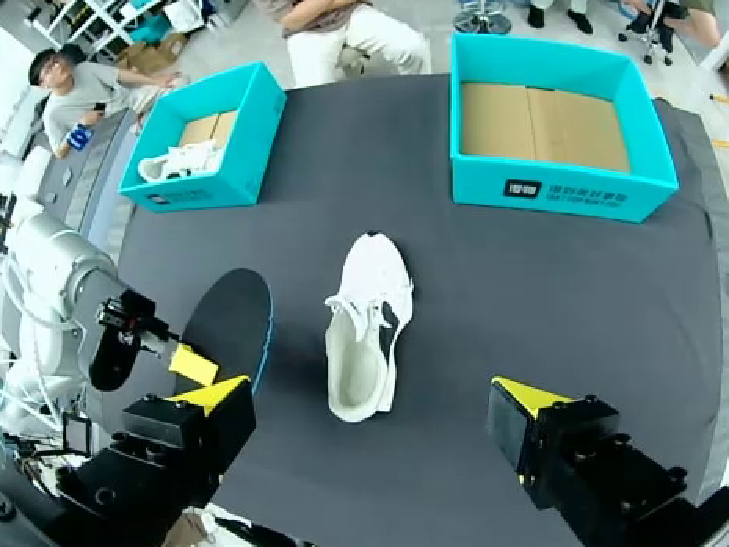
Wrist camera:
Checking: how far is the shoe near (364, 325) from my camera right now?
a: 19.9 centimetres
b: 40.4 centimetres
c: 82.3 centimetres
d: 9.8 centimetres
b
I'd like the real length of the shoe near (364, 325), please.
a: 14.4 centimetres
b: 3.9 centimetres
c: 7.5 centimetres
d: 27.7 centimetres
d
